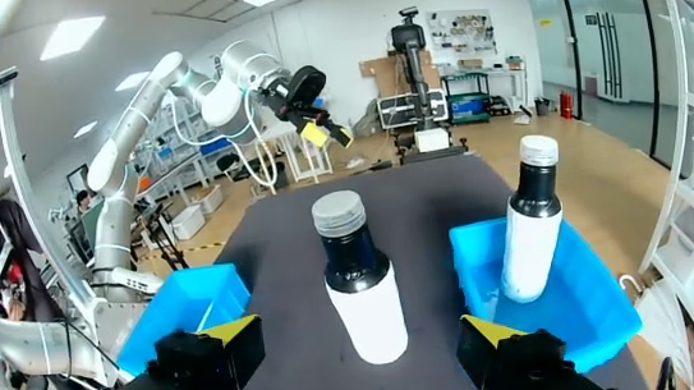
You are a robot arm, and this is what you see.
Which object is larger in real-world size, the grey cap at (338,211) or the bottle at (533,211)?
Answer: bottle
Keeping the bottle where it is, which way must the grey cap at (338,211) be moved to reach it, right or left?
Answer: right
